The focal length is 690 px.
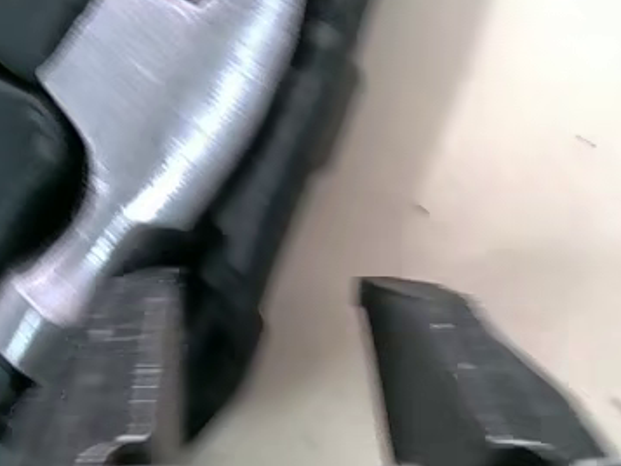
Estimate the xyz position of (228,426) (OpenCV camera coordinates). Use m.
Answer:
(-0.015, 0.035, 0.123)

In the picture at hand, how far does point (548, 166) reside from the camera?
4.60 inches

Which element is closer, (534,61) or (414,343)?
(414,343)

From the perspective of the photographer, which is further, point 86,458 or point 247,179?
point 247,179

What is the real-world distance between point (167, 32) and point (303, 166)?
0.029m

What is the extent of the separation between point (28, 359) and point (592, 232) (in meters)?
0.093

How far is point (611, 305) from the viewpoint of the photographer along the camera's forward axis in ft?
0.375

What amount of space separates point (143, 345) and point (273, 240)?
0.038 metres

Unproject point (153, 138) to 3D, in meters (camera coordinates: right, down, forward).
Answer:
(-0.024, -0.014, 0.103)

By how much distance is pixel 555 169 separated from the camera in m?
0.117

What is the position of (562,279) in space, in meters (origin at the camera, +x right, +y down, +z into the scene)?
(0.040, 0.008, 0.116)

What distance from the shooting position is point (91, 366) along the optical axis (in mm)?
69

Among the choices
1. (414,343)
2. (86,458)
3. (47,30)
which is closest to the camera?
(86,458)

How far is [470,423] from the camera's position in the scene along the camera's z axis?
0.068 m

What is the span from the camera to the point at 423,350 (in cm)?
8.1

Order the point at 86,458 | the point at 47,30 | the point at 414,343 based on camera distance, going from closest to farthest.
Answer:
the point at 86,458
the point at 414,343
the point at 47,30

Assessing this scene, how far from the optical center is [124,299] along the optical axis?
8.9 cm

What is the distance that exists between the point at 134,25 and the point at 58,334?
50mm

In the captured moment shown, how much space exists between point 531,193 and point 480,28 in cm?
2.9

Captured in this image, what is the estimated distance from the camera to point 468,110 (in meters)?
0.119

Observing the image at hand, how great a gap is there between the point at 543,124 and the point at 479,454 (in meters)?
0.067

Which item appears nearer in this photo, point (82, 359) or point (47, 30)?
point (82, 359)

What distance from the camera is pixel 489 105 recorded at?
4.68 inches
